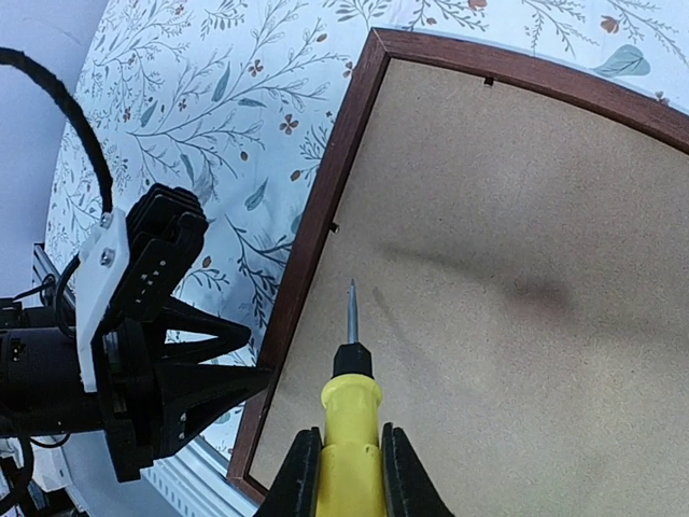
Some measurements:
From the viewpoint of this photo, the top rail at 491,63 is 0.16 m away.
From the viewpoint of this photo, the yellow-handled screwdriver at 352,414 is 0.09 m away.
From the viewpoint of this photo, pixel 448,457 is 0.17 m away.
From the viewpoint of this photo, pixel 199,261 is 0.27 m away.
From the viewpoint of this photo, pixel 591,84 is 0.13 m away.
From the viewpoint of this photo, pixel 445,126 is 0.17 m away.
